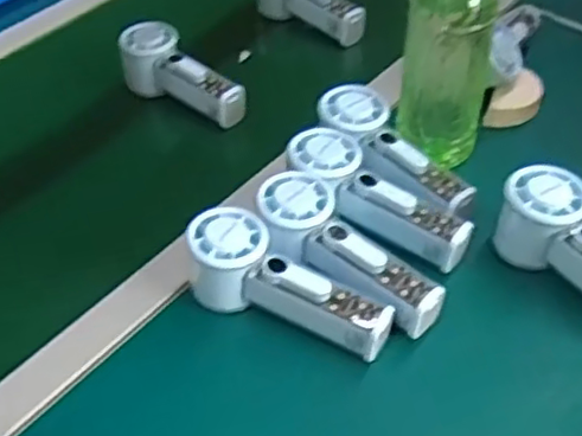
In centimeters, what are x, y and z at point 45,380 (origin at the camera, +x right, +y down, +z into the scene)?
(-17.0, 11.3, 50.4)

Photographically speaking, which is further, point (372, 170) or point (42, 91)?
point (42, 91)

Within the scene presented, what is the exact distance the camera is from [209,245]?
517 millimetres

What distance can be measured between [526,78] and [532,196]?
0.21m

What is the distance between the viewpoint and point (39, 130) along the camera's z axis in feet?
2.44

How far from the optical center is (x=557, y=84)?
753 millimetres

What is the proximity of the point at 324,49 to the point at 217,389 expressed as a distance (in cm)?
48.2

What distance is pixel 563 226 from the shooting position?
539 millimetres

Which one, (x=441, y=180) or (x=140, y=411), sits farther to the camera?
(x=441, y=180)

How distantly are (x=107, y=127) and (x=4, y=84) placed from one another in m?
0.14

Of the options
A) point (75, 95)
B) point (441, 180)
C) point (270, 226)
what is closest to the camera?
point (270, 226)

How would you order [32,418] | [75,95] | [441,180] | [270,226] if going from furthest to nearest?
[75,95], [441,180], [270,226], [32,418]

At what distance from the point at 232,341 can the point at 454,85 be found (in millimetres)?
264

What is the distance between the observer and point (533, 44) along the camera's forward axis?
804mm

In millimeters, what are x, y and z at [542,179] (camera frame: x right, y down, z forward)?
(179, -27, 555)

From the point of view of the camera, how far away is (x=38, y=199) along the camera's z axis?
2.213 ft

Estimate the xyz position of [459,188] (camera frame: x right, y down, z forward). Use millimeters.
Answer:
(128, -22, 586)

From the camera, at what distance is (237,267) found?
514mm

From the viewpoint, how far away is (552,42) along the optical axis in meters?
0.80

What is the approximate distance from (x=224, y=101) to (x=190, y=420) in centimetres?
30.9

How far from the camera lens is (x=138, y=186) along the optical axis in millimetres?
709

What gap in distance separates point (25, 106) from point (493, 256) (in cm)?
49.1

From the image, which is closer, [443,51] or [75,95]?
[443,51]
